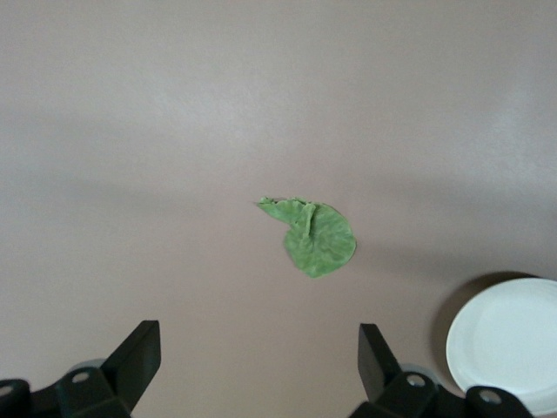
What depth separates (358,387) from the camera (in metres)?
0.514

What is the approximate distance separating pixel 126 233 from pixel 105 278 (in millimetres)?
87

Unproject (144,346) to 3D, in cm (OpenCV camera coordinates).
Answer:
(-5.4, 5.3, 13.3)

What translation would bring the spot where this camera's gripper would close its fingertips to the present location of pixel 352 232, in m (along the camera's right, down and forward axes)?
(0.110, -0.035, 0.308)

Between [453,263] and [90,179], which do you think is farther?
[90,179]

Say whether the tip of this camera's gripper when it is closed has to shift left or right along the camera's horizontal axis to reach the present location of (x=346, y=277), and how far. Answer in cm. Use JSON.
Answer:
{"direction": "right", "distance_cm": 10.5}

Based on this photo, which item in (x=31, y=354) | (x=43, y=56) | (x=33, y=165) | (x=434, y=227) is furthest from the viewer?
(x=31, y=354)

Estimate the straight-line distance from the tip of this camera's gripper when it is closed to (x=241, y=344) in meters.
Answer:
0.394

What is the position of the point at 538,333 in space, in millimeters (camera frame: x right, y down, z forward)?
(348, 164, 452)

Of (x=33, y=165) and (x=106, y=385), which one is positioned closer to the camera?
(x=106, y=385)

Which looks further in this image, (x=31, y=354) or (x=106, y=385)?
(x=31, y=354)

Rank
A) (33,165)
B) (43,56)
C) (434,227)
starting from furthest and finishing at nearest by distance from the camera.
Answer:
(33,165) > (43,56) > (434,227)

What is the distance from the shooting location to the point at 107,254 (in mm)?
531

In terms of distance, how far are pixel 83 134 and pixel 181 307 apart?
0.991 feet

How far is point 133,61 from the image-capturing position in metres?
0.470

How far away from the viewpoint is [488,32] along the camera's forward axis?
0.406 metres

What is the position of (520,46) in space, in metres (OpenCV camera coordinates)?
(0.289, -0.201, 0.404)

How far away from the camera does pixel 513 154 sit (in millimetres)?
426

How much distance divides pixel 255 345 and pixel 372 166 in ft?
1.055

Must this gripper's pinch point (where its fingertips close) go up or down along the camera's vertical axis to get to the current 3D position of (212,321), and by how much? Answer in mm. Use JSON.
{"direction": "down", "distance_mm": 108}

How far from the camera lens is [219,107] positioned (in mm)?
466

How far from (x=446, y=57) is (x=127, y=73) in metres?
0.427

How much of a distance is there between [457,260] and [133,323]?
0.504 m

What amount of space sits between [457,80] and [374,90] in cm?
10.2

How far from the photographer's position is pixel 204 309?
1.723 feet

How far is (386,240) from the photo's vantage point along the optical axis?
468 millimetres

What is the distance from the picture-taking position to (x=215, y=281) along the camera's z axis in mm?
514
